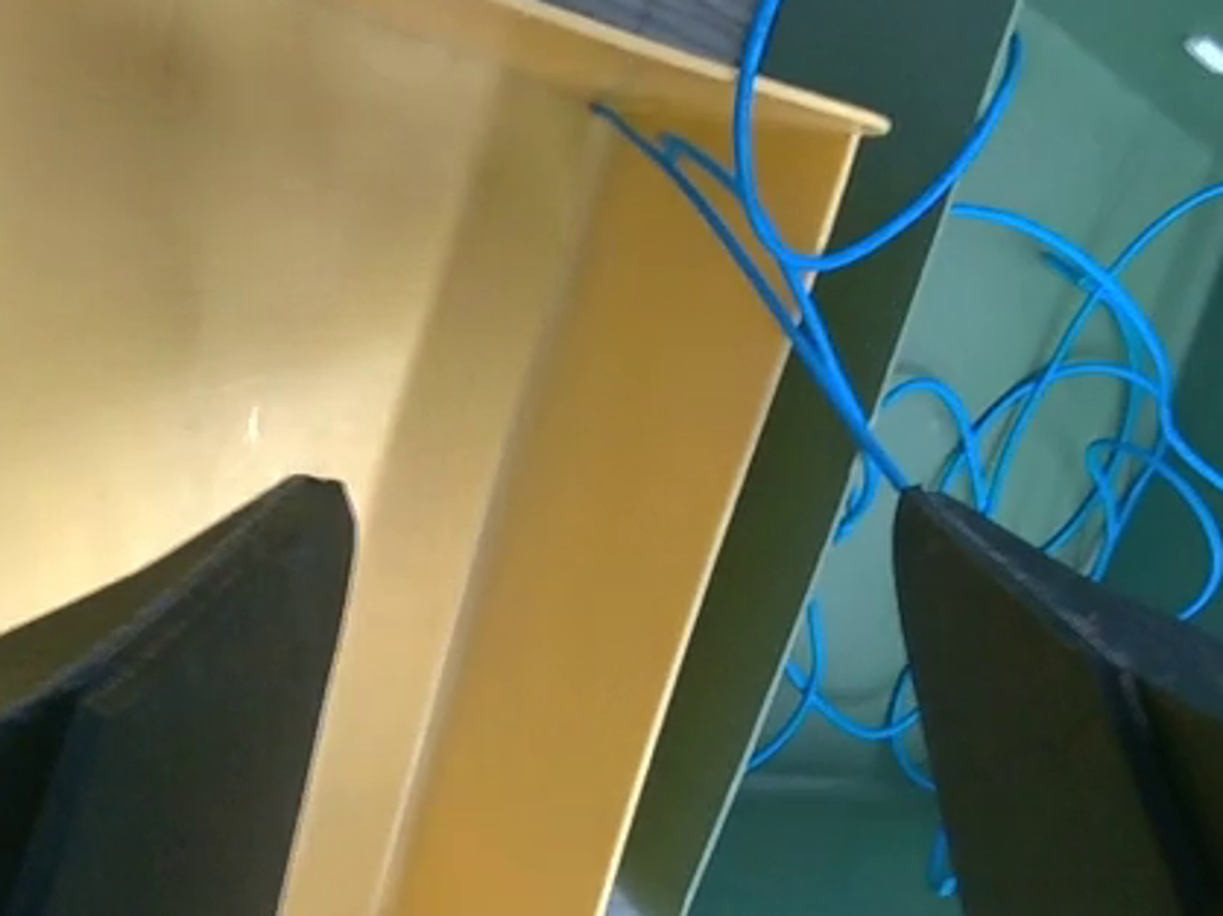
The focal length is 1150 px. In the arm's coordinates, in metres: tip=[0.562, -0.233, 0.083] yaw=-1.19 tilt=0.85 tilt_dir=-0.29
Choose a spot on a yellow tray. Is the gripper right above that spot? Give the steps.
Yellow tray: at (109, 226)
Going straight down, the gripper lands at: (420, 406)
Offset right in the picture ~ -0.045 m
Offset up in the picture ~ 0.034 m
Picture right, in the arm's axes = (cos(yaw), sin(yaw)) = (cos(-1.19), sin(-1.19)) = (0.372, -0.928)
Picture up, in the arm's axes = (-sin(yaw), cos(yaw)) = (0.928, 0.372)
Move = offset right * picture right + offset up * picture up = -0.045 * (0.372, -0.928) + 0.034 * (0.928, 0.372) = (0.015, 0.054) m
New position = tip + move = (0.562, -0.233) + (0.015, 0.054) = (0.577, -0.179) m
Length of the move = sqrt(0.015**2 + 0.054**2) = 0.056 m
Lined up (within 0.02 m)? 0.056 >= 0.02, so no
